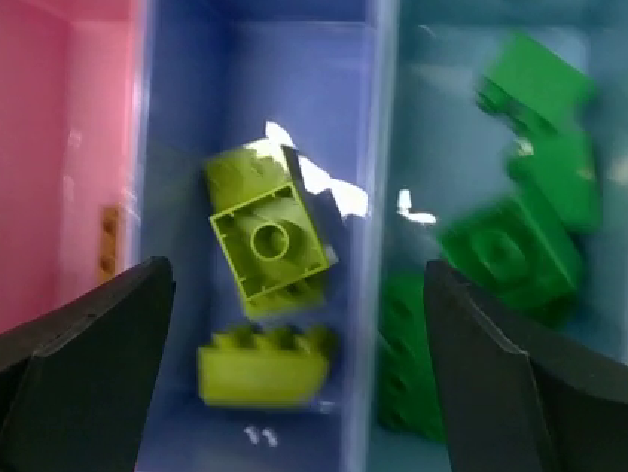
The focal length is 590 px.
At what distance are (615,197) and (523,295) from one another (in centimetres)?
4.1

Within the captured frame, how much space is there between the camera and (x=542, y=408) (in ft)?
0.231

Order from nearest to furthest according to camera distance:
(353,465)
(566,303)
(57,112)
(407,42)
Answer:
1. (353,465)
2. (566,303)
3. (407,42)
4. (57,112)

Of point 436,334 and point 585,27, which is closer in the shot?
point 436,334

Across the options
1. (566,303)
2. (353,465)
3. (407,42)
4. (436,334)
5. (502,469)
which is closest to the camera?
(502,469)

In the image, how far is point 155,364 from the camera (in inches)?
5.36

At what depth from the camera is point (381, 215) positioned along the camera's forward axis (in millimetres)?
168

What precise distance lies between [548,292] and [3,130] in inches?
8.06

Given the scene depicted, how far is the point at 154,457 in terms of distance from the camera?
0.628 ft

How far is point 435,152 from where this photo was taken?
0.227 m

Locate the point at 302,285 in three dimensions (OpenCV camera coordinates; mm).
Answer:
(-4, 17, 208)

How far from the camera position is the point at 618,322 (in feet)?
0.543

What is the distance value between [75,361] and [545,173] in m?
0.153

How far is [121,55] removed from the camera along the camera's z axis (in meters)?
0.251

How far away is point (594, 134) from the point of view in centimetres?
19.1

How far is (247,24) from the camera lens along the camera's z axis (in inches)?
9.34

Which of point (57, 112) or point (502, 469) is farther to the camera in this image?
point (57, 112)

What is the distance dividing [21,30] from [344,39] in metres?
0.128

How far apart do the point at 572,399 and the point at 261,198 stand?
0.152m

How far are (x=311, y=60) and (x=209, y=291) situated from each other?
0.103 metres

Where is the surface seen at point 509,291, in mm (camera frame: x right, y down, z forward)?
(62, 17, 187)

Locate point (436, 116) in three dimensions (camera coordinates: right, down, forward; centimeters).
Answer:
(4.8, -4.7, 22.7)
